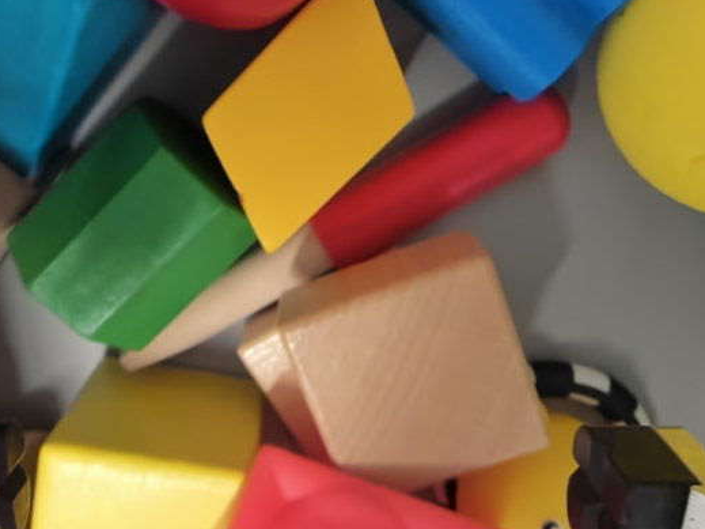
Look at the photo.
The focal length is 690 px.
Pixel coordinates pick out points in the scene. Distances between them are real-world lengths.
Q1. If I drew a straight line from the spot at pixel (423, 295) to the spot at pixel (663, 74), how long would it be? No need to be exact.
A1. 6 cm

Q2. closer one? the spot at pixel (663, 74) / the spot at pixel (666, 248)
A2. the spot at pixel (663, 74)

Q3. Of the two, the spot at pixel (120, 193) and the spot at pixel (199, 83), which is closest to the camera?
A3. the spot at pixel (120, 193)

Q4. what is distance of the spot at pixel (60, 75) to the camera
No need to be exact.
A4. 12 cm

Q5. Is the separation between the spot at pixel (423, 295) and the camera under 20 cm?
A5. yes

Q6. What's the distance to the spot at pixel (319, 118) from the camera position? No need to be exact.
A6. 13 cm

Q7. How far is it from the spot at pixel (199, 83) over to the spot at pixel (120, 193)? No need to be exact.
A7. 4 cm

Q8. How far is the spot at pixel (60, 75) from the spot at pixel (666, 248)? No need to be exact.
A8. 15 cm

